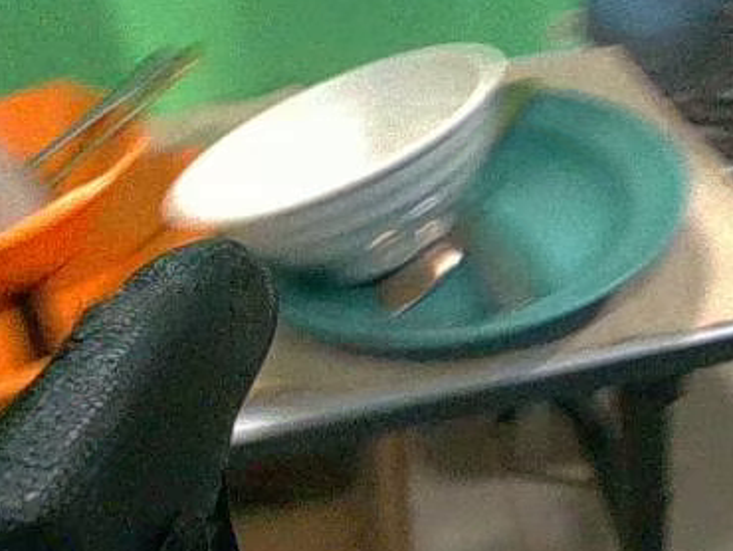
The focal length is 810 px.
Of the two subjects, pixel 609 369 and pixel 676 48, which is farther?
pixel 676 48

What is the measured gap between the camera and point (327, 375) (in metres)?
0.34

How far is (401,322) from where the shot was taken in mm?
349

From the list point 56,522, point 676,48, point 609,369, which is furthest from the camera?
point 676,48

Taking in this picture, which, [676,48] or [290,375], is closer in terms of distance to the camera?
[290,375]

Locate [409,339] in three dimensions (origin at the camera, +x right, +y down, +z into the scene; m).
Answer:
(0.018, 0.026, 0.328)

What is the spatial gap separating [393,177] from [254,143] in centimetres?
13.1

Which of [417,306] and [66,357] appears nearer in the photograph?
[66,357]

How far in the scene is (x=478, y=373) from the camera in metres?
0.32

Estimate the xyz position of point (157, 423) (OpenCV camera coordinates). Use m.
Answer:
(-0.017, 0.012, 0.071)

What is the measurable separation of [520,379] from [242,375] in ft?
0.80

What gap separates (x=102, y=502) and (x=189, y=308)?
19 mm

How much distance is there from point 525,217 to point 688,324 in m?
0.10

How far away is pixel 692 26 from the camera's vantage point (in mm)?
850

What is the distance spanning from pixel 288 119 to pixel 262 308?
36.1 cm

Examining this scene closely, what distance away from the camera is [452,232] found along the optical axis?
38.5cm

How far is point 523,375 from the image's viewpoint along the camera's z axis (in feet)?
1.04

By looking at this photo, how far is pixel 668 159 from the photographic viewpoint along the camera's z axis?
1.193ft

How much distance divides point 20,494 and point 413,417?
268 mm

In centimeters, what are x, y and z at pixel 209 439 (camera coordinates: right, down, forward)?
(-1.4, 1.4, 7.5)

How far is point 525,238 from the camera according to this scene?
374 millimetres

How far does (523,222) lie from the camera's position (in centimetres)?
38.3

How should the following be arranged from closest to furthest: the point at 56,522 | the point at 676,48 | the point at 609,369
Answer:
the point at 56,522, the point at 609,369, the point at 676,48
